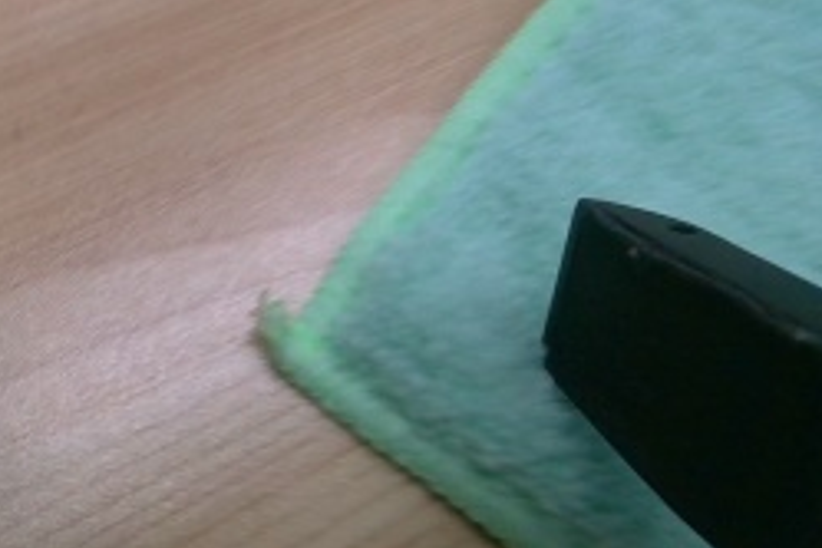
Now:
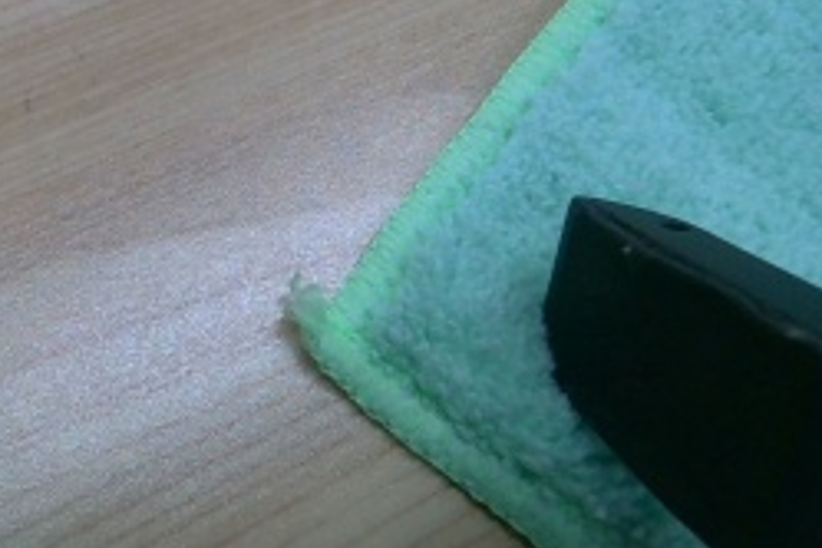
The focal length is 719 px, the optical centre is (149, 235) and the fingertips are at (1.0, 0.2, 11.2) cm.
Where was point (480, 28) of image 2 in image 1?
[440, 53]
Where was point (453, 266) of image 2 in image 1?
[413, 275]
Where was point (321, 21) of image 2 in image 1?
[293, 48]
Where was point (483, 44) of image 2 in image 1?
[442, 69]
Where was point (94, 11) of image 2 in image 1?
[80, 43]
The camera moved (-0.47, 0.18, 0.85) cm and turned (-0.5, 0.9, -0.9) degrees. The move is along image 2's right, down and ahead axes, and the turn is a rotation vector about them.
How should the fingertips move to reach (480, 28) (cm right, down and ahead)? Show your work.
Same point in image 1: (440, 53)
Lens distortion: small
With the camera's turn undone = (440, 53) rotated by (0.5, -0.9, 0.9) degrees = (430, 52)
Parallax in x = 430 - 480 = -50 px
Pixels from centre = 430 - 149 = 281 px
Depth = (focal length * move right - pixels from centre * move ahead) / parallax = (719 * (-0.47) - 281 * 0.85) / (-50) = (-337.93 - 238.85) / (-50) = -576.78 / (-50) = 11.5 cm
Right of the camera = (x - centre x) * depth / focal length = (480 - 149) * 11.5 / 719 = 5.3 cm
Down from the camera = (y - centre y) * depth / focal length = (28 - 235) * 11.5 / 719 = -3.3 cm
From the fingertips = (right, down, depth) - fingertips = (5.3, -3.3, 11.5) - (1.0, 0.2, 11.2) = (4.3, -3.5, 0.3) cm
Between the fingers? no
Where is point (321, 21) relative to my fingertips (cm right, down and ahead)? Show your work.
Same point in image 1: (293, 48)
Lens distortion: small
With the camera's turn undone = (293, 48) rotated by (0.5, -0.9, 0.9) degrees = (285, 44)
Parallax in x = 285 - 321 = -36 px
Pixels from centre = 285 - 149 = 136 px
Depth = (focal length * move right - pixels from centre * move ahead) / parallax = (719 * (-0.47) - 136 * 0.85) / (-36) = (-337.93 - 115.6) / (-36) = -453.53 / (-36) = 12.6 cm
Right of the camera = (x - centre x) * depth / focal length = (321 - 149) * 12.6 / 719 = 3.0 cm
Down from the camera = (y - centre y) * depth / focal length = (21 - 235) * 12.6 / 719 = -3.8 cm
From the fingertips = (right, down, depth) - fingertips = (3.0, -3.8, 12.6) - (1.0, 0.2, 11.2) = (2.0, -4.0, 1.4) cm
Between the fingers? no
